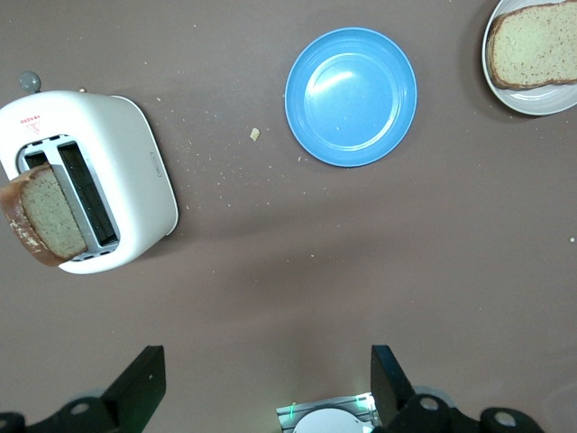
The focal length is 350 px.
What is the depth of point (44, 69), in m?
0.531
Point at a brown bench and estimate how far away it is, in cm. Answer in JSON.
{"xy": [297, 271], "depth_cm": 62.0}
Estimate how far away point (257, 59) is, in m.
0.530
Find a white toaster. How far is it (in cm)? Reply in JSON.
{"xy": [90, 176], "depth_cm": 44.6}
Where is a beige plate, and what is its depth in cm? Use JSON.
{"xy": [526, 101], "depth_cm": 53.9}
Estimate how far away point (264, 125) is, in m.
0.555
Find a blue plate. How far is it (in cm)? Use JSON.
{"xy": [351, 96], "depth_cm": 53.7}
